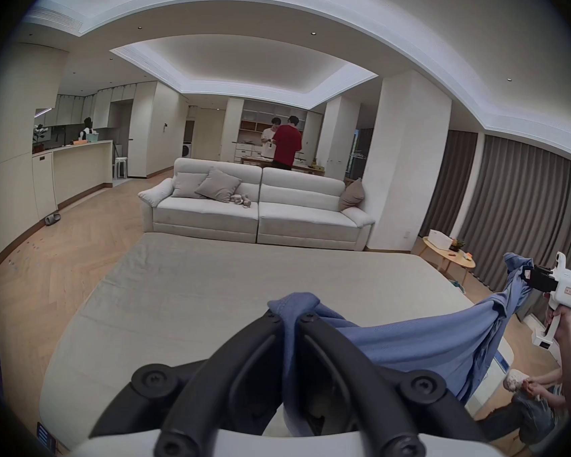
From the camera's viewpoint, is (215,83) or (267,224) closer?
(267,224)

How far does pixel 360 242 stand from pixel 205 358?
6.889 feet

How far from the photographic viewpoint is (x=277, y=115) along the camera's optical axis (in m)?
5.036

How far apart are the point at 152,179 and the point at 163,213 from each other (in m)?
2.934

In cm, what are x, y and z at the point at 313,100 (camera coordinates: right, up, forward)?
(70.4, 338.8, 427.9)

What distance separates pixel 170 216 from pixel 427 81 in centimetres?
329.2

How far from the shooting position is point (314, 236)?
2.048m

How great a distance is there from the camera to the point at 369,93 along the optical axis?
2.532 metres

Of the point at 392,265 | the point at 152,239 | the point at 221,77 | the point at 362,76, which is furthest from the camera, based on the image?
the point at 221,77

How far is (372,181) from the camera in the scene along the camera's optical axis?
85.69 inches

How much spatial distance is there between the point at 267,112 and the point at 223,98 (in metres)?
1.450

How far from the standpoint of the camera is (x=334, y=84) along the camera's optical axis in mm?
2991

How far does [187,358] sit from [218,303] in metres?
0.247

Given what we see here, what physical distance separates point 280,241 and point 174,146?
5117mm

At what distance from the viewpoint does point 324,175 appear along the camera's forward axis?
3753 millimetres

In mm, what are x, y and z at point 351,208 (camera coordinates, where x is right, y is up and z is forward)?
(854, 255, 2353)

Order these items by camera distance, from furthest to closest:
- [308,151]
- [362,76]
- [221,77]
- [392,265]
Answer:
1. [308,151]
2. [221,77]
3. [362,76]
4. [392,265]

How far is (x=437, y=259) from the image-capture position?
2558 mm

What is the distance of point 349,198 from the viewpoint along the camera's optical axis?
2.379 meters

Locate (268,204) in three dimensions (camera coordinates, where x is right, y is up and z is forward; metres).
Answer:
(-0.204, 0.287, 2.239)

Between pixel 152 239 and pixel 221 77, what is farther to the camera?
pixel 221 77

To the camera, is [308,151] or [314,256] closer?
[314,256]

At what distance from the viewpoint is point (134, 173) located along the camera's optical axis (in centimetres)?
347.5
